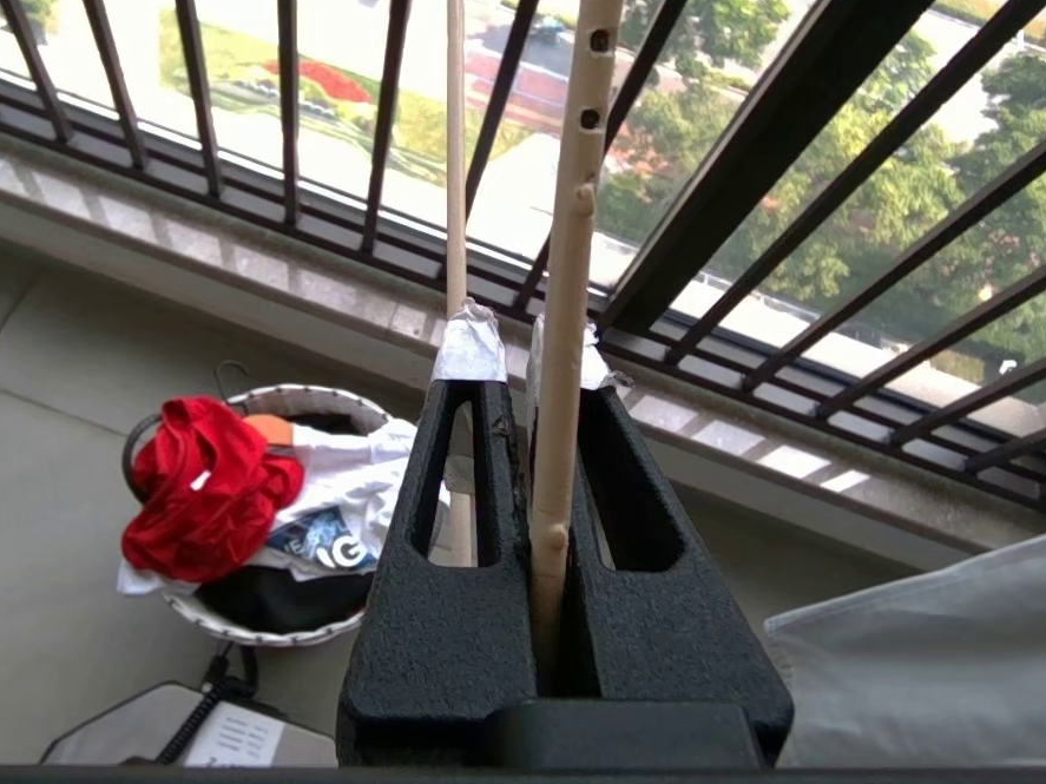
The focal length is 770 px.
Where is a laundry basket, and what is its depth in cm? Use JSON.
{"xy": [297, 402], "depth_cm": 110.0}
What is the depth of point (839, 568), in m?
1.432
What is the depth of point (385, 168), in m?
1.019
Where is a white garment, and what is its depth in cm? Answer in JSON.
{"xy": [1015, 658], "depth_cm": 65.5}
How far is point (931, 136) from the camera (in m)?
0.754
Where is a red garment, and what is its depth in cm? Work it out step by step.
Location: (197, 532)
Opposite edges: (145, 570), (248, 424)
Span in the image = √((248 − 145)² + (570 − 424)²) = 179 px
Real span ≈ 21.3 cm
Distance = focal length × real span / span in the image = 770 × 21.3 / 179 = 91.6 cm
